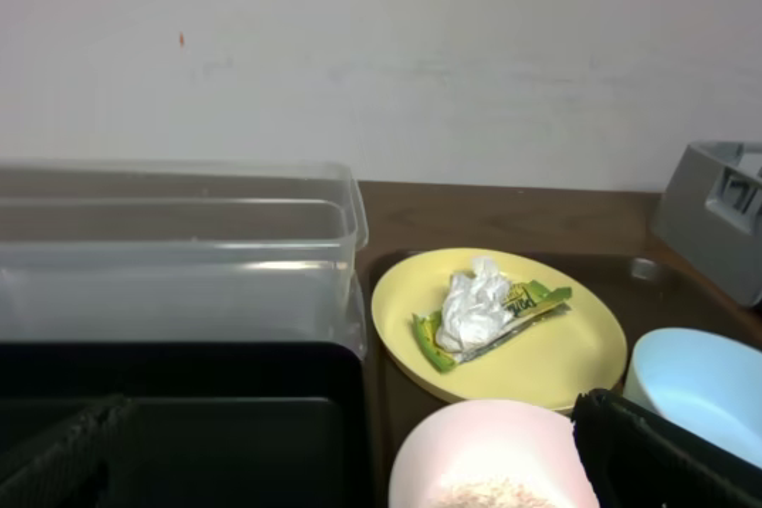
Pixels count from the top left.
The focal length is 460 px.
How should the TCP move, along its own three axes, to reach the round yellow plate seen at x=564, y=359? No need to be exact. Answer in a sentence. Go 153 mm to the right, 144 mm down and 196 mm forward.
